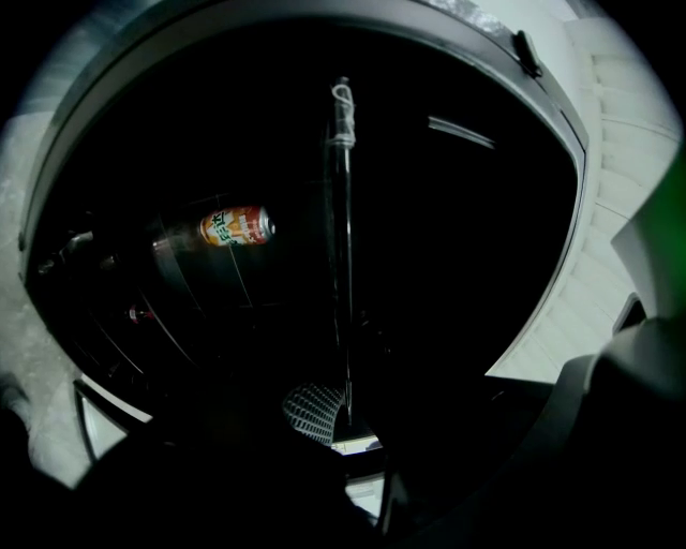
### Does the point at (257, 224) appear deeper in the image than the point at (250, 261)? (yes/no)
No

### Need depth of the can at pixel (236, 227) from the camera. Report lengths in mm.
It's roughly 200 mm from the lens.

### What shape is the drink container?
It is a cylinder that narrows slightly at its end.

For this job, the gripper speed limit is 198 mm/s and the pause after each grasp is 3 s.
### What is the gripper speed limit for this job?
The gripper speed limit is 198 mm/s.

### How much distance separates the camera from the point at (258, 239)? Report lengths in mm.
The depth is 220 mm.

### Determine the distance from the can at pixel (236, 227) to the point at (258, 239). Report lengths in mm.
It's about 37 mm.

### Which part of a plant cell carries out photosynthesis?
The chloroplast

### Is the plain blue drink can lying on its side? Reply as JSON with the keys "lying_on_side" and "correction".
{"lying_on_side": true, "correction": "The can is not plain blue; it is mostly orange, red and white with green lettering."}

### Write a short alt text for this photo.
A dark wide-angle view of a colourful drink can lying on a black surface near a thin upright rod.

